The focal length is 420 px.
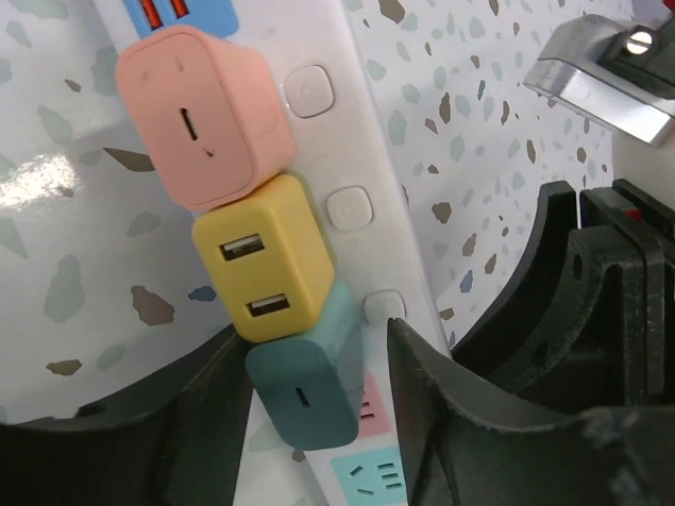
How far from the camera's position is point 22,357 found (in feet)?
0.47

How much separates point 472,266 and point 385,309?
0.17 m

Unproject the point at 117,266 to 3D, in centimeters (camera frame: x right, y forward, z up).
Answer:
(-8.5, 16.1, -0.5)

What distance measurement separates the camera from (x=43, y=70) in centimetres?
14.5

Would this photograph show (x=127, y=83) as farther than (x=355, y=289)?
No

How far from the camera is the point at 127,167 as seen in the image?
0.16 meters

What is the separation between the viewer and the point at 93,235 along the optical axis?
0.15 meters

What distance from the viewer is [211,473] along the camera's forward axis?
80 mm

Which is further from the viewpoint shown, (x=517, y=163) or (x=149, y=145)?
(x=517, y=163)

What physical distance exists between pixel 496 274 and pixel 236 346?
25.2 centimetres

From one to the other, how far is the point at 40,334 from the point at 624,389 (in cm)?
19.4

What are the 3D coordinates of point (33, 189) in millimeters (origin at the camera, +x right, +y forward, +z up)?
(-105, 144, 22)

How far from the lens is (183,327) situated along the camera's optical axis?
0.18 m

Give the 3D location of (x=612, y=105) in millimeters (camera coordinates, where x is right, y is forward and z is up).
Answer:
(78, 115, 42)

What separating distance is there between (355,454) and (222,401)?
4.65 inches

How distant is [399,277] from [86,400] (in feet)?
0.41

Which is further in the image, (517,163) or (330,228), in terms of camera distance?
(517,163)

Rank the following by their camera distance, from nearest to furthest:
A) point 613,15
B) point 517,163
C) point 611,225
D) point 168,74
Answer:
point 168,74, point 611,225, point 517,163, point 613,15

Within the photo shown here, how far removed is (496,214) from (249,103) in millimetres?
257

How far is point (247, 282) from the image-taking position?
109mm

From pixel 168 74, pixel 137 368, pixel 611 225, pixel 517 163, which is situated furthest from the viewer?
pixel 517 163

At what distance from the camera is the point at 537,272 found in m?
0.17

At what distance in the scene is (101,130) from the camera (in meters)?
0.16
